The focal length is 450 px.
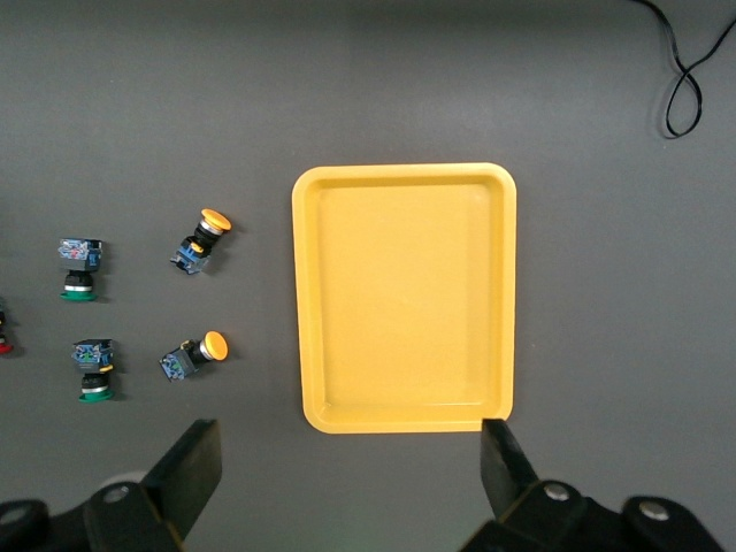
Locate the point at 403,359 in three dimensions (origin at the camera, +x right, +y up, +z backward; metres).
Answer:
(0.041, -0.106, -0.577)

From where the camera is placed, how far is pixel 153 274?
57.6 centimetres

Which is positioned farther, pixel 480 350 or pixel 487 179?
pixel 480 350

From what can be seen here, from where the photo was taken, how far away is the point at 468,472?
60.1 centimetres

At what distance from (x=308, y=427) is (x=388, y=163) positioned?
361 mm

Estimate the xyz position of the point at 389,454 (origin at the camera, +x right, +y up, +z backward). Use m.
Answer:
(0.024, -0.239, -0.600)

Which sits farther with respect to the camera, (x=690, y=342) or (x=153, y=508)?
(x=690, y=342)

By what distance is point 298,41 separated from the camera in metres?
0.529

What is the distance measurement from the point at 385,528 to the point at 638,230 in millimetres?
519

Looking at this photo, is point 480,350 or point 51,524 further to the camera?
point 480,350

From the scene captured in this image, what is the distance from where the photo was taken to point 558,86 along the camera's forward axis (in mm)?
528

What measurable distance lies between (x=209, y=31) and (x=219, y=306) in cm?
33.7

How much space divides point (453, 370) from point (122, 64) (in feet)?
1.844

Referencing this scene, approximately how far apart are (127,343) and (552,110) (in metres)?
0.618

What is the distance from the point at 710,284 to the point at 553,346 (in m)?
0.209

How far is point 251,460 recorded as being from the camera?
0.608 m

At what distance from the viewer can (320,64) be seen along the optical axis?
532 mm

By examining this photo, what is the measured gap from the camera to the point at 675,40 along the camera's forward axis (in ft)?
1.697

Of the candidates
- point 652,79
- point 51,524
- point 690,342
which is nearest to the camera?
point 51,524

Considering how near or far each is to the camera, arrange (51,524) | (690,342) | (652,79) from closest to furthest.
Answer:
(51,524), (652,79), (690,342)

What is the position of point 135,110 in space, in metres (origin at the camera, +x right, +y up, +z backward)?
(-0.292, 0.207, -0.546)

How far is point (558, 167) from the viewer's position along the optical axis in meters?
0.541

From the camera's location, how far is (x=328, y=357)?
1.900 feet
